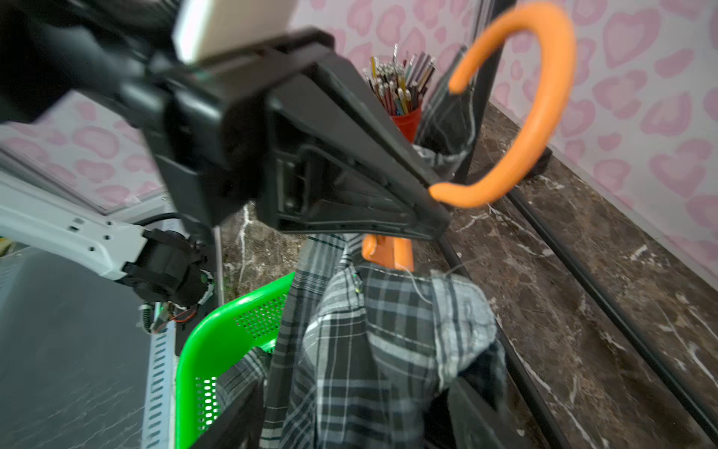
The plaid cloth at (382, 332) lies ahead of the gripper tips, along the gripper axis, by 0.7 cm.
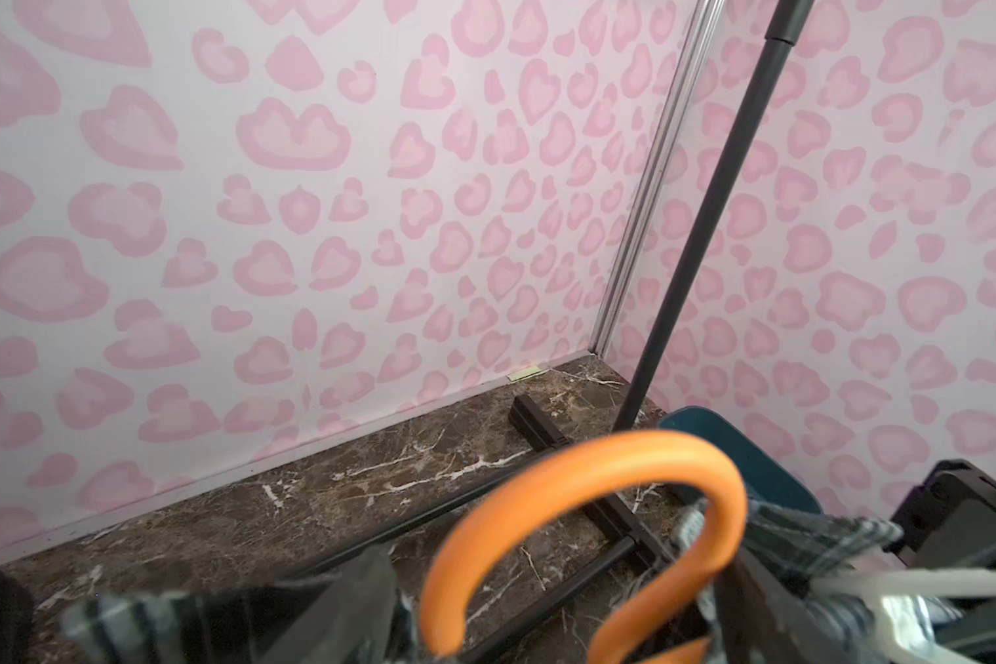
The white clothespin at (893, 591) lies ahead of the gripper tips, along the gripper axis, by 2.5 cm.
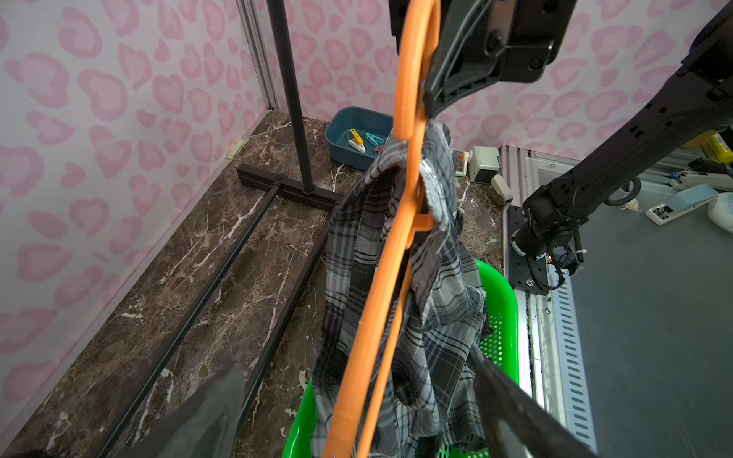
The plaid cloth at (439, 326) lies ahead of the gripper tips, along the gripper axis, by 16.4 cm.
